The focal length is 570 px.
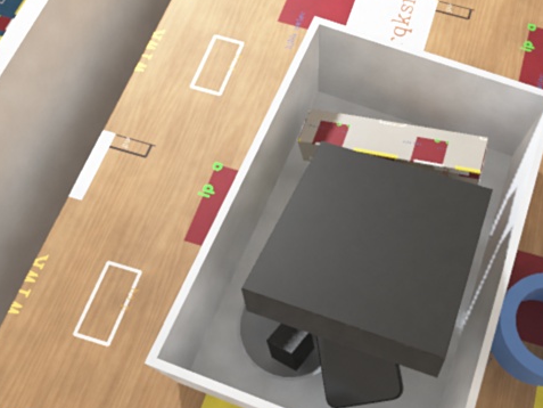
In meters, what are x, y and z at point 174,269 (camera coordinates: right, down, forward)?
(-0.103, 0.071, 0.627)

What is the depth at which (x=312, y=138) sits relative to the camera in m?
0.592

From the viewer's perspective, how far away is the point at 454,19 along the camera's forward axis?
744mm

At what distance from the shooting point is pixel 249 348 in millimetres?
562

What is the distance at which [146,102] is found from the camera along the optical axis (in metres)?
0.719

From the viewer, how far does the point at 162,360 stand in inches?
18.40

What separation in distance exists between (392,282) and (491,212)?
0.236 m

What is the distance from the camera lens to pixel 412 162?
1.813ft

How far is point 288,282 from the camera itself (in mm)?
460

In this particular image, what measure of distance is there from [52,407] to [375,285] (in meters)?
0.347

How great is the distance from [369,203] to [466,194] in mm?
89

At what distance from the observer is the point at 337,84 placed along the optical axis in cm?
67.8

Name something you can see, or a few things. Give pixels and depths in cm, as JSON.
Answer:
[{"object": "box", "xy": [397, 144], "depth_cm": 56.6}]

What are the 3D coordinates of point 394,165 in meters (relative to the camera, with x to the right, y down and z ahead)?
(0.115, -0.036, 0.528)
